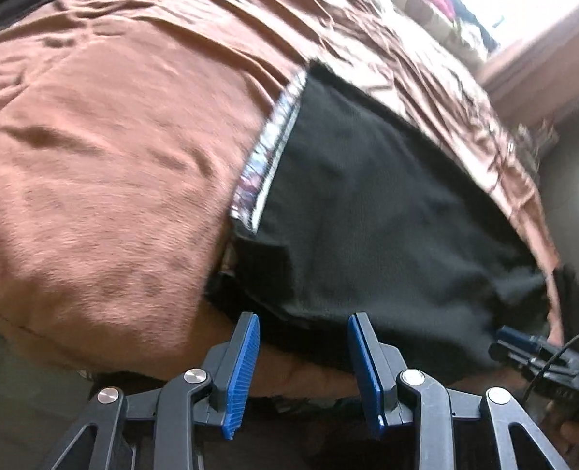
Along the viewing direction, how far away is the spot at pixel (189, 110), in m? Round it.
0.20 m
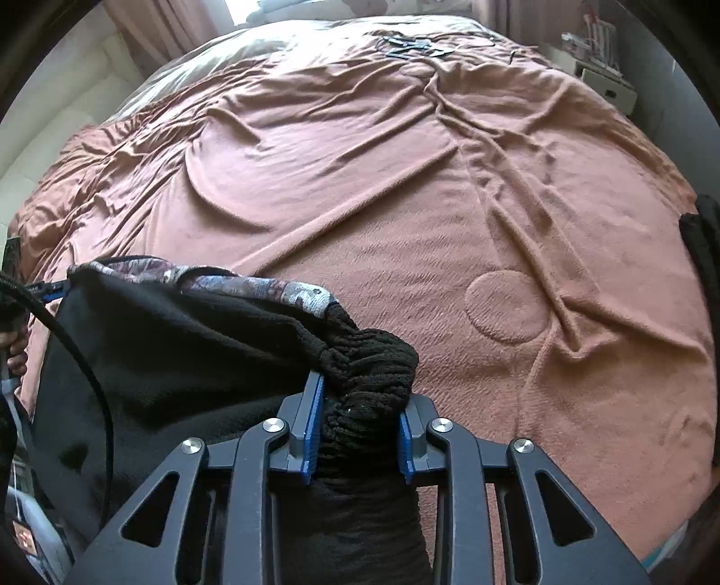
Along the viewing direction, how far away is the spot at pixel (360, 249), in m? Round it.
0.20 m
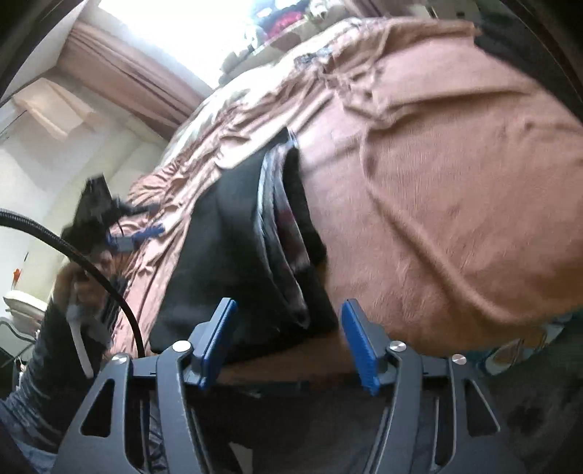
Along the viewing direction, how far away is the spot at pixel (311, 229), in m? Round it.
0.17 m
